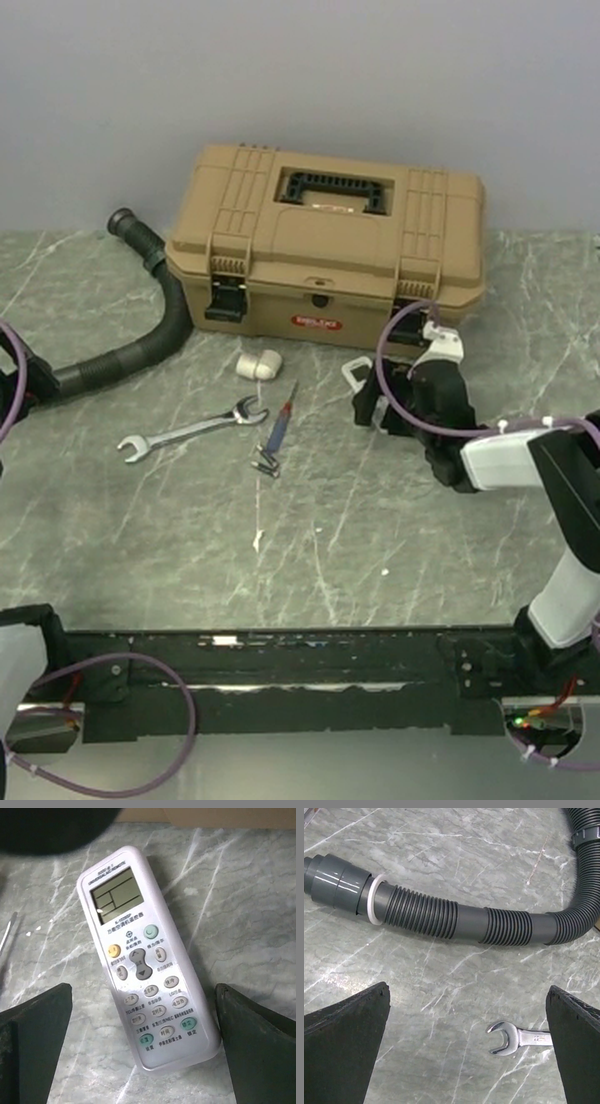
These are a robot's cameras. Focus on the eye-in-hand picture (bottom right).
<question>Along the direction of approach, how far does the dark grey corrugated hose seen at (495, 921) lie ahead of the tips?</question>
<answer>~15.5 centimeters.</answer>
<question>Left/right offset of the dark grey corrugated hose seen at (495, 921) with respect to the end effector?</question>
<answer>2.5 centimeters to the right.</answer>
